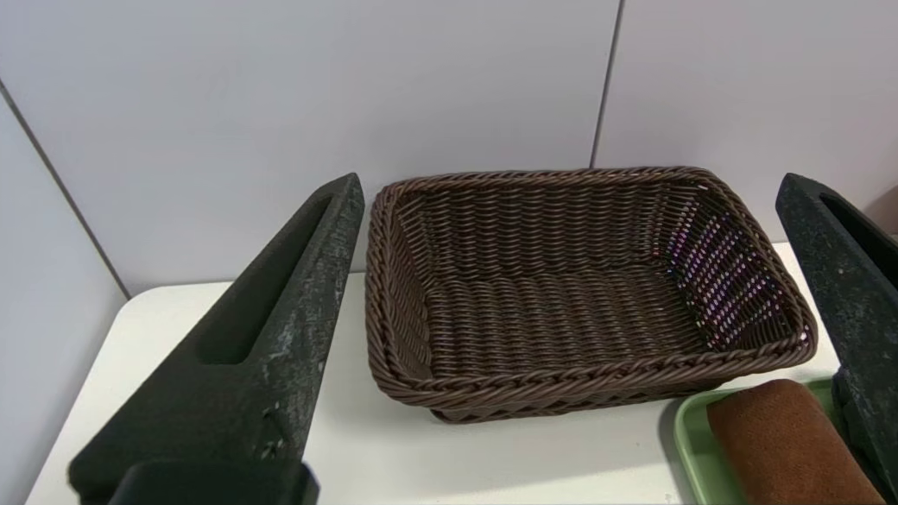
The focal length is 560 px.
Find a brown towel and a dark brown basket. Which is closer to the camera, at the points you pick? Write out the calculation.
Brown towel: at (789, 456), depth ≈ 34.7 cm
Dark brown basket: at (578, 290), depth ≈ 50.3 cm
Compare the depths: 34.7 < 50.3
Closer: brown towel
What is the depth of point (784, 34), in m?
0.428
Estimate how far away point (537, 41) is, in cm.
39.9
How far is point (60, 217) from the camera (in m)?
0.410
